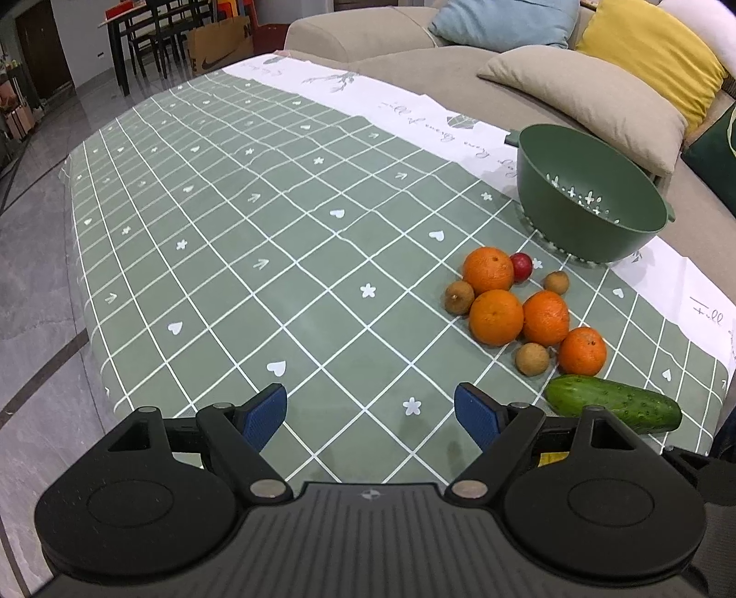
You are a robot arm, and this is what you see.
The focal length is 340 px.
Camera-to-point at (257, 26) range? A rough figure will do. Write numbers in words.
one hundred seventy-nine centimetres

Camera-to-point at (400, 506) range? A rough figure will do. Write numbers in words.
six centimetres

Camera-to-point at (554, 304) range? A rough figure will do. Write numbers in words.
twenty-four centimetres

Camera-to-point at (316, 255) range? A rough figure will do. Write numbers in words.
thirty-two centimetres

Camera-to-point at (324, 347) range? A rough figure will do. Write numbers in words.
twenty-seven centimetres

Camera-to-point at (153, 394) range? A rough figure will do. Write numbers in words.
twenty-four centimetres

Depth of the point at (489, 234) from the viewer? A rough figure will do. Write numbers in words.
thirty-four centimetres

